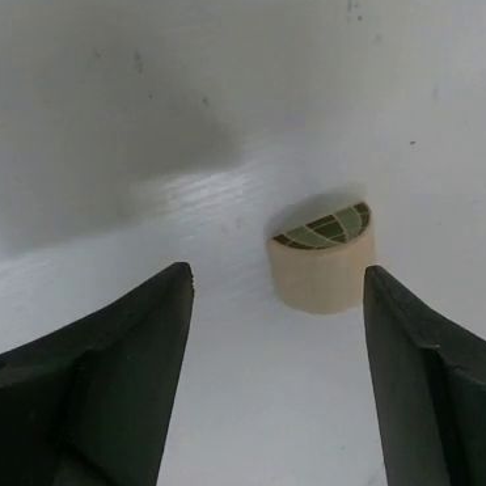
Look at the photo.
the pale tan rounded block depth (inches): 7.4
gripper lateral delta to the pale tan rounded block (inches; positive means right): 0.5
